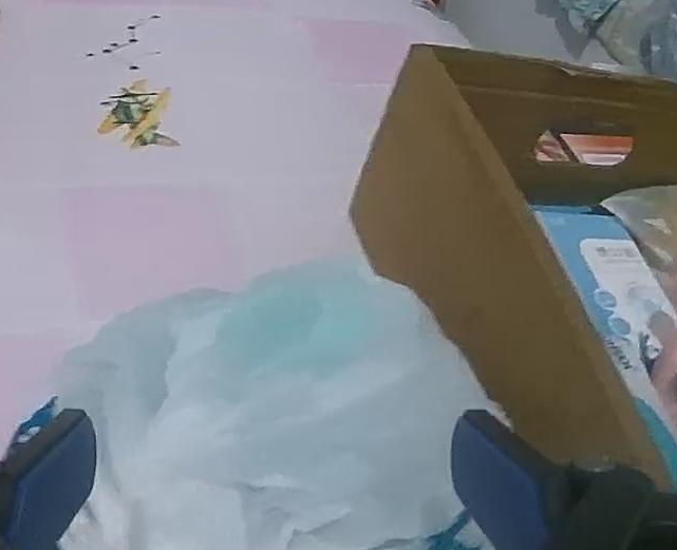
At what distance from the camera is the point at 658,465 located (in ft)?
0.763

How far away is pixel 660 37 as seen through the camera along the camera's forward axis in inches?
33.50

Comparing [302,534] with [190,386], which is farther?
[190,386]

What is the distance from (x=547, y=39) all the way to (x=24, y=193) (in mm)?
1229

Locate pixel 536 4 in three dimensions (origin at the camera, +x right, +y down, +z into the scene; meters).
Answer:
(0.385, -0.511, 1.416)

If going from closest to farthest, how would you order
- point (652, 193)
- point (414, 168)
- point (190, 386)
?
point (190, 386), point (414, 168), point (652, 193)

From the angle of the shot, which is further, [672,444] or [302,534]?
[672,444]

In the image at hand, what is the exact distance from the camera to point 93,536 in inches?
8.43

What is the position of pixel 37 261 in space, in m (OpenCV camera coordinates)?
(-0.143, -0.006, 0.357)

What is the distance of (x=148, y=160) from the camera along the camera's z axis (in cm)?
42.7

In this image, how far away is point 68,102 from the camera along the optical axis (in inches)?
17.37

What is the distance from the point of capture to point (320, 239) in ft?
1.384

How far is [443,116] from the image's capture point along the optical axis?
342 millimetres

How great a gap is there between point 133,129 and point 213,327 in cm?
23.1

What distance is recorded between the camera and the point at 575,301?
10.72 inches

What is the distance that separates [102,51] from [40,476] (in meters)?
0.431

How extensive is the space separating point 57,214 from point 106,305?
6.4 cm
